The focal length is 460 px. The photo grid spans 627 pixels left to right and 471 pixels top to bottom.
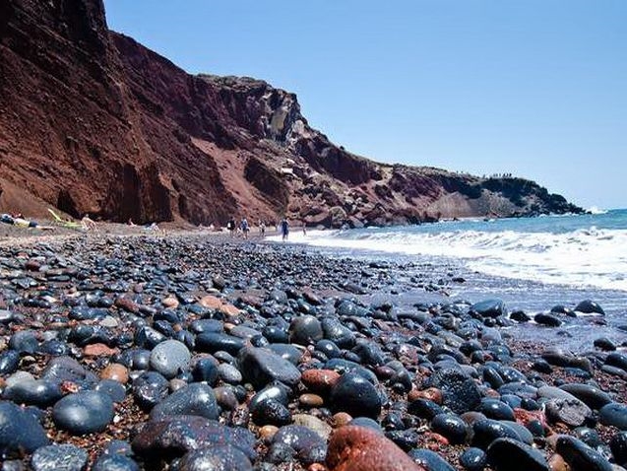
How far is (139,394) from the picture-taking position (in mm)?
2983

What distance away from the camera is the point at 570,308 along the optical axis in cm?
819

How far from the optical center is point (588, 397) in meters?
4.08

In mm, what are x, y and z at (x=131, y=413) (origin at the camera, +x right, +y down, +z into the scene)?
(-1142, 1114, 2860)

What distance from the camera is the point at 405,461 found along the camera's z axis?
81.5 inches

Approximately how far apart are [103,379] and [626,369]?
549cm

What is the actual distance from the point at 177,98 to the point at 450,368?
6696 cm

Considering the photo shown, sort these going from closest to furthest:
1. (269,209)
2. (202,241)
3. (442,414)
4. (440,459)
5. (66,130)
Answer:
(440,459) → (442,414) → (202,241) → (66,130) → (269,209)

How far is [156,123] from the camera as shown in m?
49.7

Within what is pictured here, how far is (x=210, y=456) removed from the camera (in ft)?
7.07

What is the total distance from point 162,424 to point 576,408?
3.27 m

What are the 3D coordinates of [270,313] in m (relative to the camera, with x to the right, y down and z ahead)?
(-0.61, 1.10, 6.43)

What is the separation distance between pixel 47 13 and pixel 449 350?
3489cm

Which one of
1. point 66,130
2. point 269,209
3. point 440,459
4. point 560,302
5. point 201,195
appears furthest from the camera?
point 269,209

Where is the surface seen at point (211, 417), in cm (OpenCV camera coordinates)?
(-63, 112, 282)

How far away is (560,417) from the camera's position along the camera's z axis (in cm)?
365

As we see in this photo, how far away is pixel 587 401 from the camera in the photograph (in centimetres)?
407

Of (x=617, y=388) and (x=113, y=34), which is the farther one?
(x=113, y=34)

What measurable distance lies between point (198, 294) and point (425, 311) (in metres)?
3.97

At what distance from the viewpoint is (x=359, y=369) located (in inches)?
150

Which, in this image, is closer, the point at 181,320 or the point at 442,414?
the point at 442,414

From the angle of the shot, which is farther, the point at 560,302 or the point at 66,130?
the point at 66,130

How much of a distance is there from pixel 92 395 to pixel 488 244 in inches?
912
